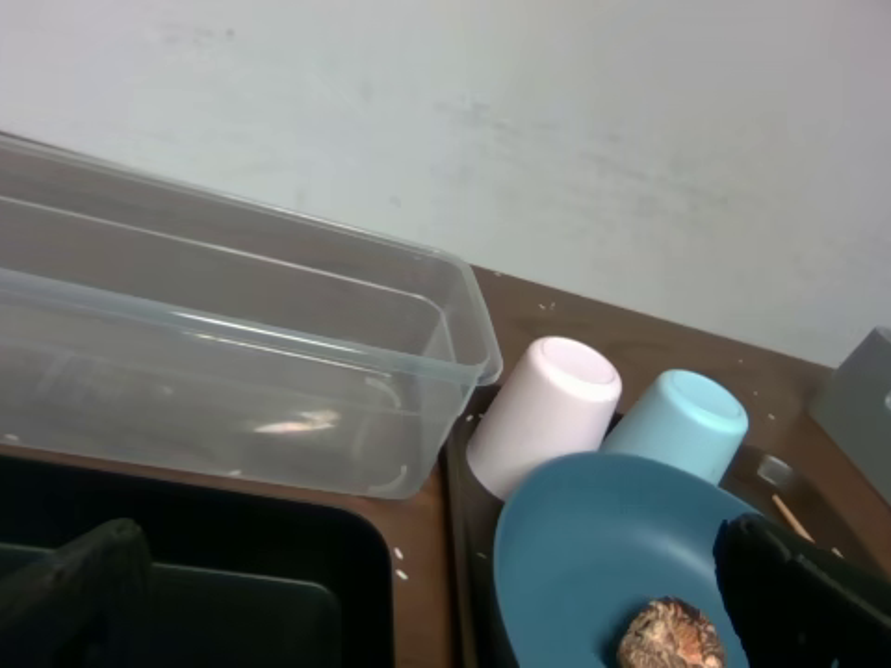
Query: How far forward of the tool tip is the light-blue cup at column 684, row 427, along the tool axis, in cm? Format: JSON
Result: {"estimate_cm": 21.4}
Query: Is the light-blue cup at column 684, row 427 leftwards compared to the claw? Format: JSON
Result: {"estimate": false}
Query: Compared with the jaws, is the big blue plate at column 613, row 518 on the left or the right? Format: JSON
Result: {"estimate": "right"}
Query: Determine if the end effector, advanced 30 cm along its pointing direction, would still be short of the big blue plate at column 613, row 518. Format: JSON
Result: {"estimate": false}
